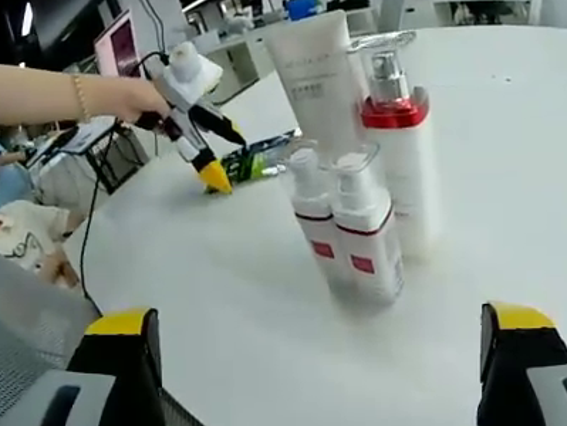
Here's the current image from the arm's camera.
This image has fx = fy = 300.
| farther from viewpoint the surface at column 519, row 0 vs the surface at column 243, row 304 | The surface at column 519, row 0 |
| the surface at column 546, row 75 distance to camera | 34.1 centimeters |
| the red-collared pump bottle located at column 395, row 156 depth from viewpoint | 16.7 centimeters |
| the surface at column 499, row 41 compared to the surface at column 381, row 213, nearer | The surface at column 381, row 213 |
| depth to the white tube located at column 320, row 80 | 17.4 centimeters |
| depth of the surface at column 444, row 335 | 16.9 centimeters |
